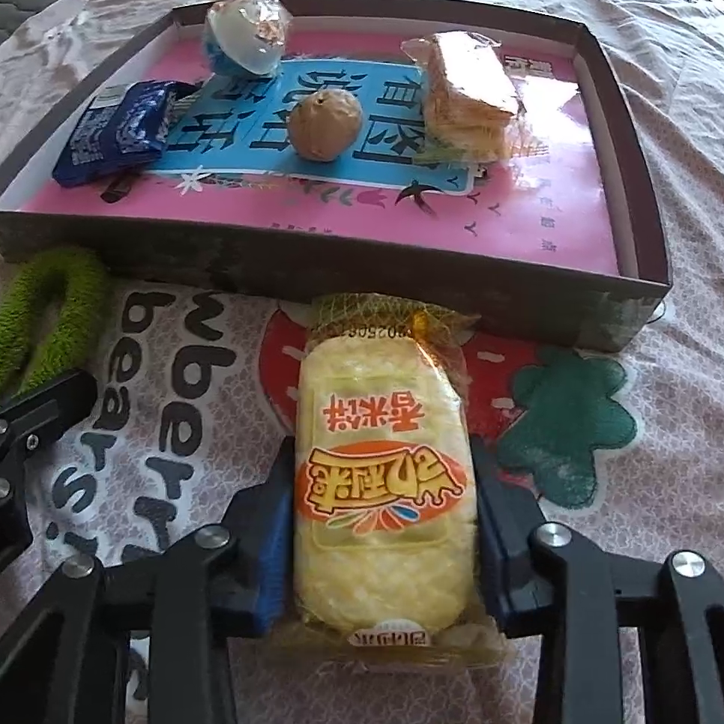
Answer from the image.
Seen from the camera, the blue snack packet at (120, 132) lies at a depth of 18.4 cm.
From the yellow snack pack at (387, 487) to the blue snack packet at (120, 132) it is 20.6 cm.
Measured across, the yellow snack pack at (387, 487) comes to 3.8 cm.
